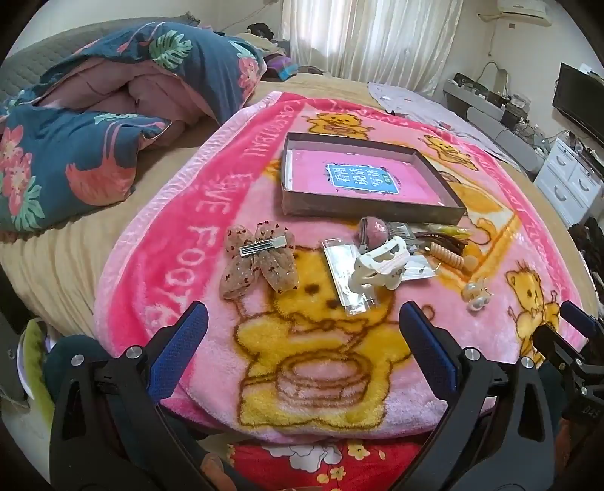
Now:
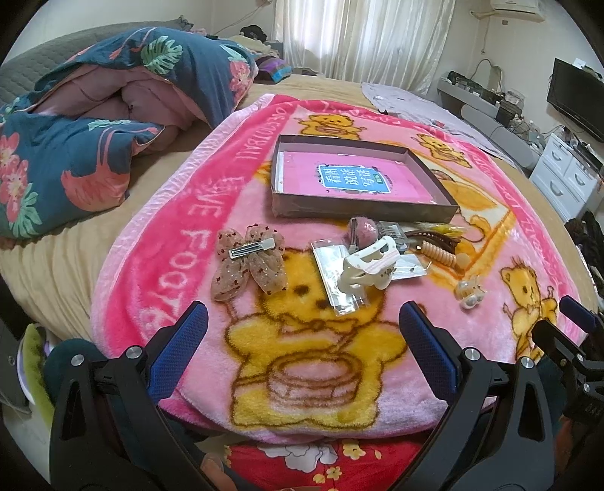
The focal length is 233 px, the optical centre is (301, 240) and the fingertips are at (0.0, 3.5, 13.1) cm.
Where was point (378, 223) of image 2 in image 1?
[388, 224]
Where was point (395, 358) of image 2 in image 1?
[403, 359]
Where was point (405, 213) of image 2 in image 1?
[414, 214]
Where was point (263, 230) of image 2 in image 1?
[274, 227]
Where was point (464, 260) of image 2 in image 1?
[471, 262]
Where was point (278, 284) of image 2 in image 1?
[289, 282]
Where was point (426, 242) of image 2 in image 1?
[434, 244]
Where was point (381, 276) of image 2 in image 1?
[392, 276]
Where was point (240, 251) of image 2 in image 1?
[251, 249]
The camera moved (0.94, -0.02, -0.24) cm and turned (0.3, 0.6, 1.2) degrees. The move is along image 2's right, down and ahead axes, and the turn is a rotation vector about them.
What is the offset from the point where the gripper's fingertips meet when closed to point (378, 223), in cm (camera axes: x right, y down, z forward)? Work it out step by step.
In image 1: (388, 224)
Lens distortion: small
Without the rotation = (388, 224) rotated by (-0.3, -0.6, -1.2) degrees = (385, 223)
Parallax in x = 385 - 378 = 7 px, too small to triangulate
Estimated depth ≈ 29.3 cm
Right of the camera ≈ 10.1 cm
Down from the camera ≈ -2.2 cm
From the fingertips = (right, down, depth) - fingertips = (10.1, -2.2, 29.3) - (0.0, 3.5, 13.1) = (10.1, -5.7, 16.2) cm
Between the fingers? no
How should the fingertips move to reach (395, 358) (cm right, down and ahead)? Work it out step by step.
In image 1: (403, 359)
Lens distortion: too large to triangulate
Estimated depth ≈ 19.9 cm
Right of the camera ≈ 9.4 cm
Down from the camera ≈ 11.8 cm
From the fingertips = (right, down, depth) - fingertips = (9.4, 11.8, 19.9) - (0.0, 3.5, 13.1) = (9.4, 8.3, 6.8) cm
Between the fingers? no
